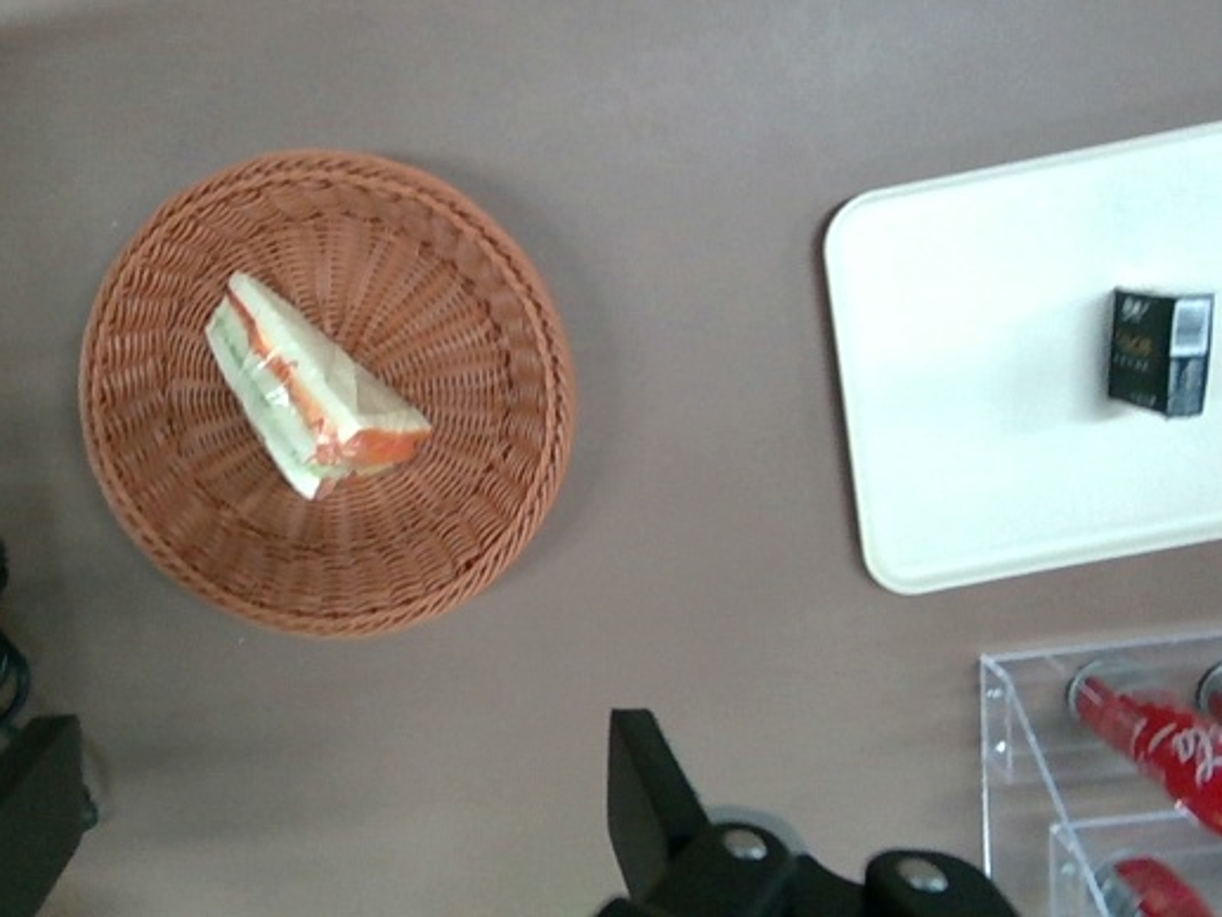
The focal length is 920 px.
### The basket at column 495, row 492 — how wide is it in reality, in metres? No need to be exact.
0.29 m.

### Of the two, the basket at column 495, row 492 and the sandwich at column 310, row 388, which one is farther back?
The basket.

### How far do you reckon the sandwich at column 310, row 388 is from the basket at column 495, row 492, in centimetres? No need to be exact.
15 cm.

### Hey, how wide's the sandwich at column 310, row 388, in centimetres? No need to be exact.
7 cm.

